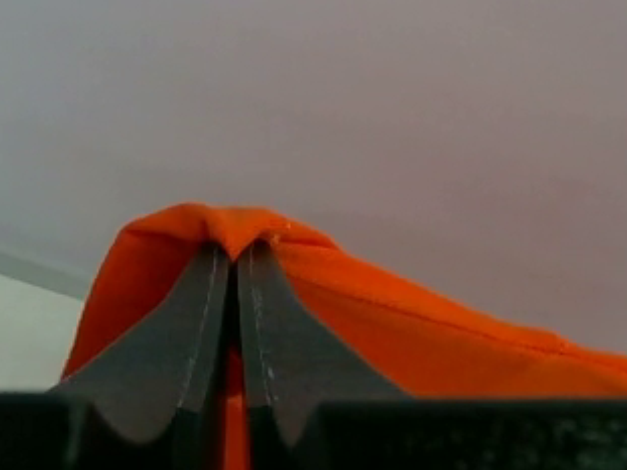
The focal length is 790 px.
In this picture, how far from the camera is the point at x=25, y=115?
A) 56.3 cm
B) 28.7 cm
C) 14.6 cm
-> A
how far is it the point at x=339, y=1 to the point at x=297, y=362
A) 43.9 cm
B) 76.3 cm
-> A
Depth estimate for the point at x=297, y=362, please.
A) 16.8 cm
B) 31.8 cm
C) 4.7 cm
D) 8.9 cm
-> D
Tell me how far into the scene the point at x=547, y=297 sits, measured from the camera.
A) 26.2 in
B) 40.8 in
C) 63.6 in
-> A
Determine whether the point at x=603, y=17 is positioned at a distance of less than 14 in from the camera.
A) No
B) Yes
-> A
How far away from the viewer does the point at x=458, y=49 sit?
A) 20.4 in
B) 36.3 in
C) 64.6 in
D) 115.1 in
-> A
